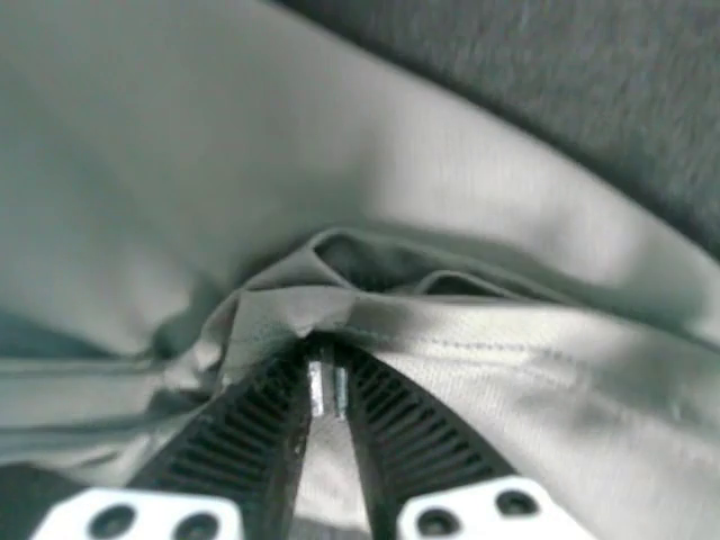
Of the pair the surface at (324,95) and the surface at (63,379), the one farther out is the surface at (63,379).
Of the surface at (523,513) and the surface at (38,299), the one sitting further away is the surface at (38,299).
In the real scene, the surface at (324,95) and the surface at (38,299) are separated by 9.1cm, point to point.
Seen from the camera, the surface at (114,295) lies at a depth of 13.4cm.
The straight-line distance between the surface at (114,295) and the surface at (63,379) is 2.8cm.
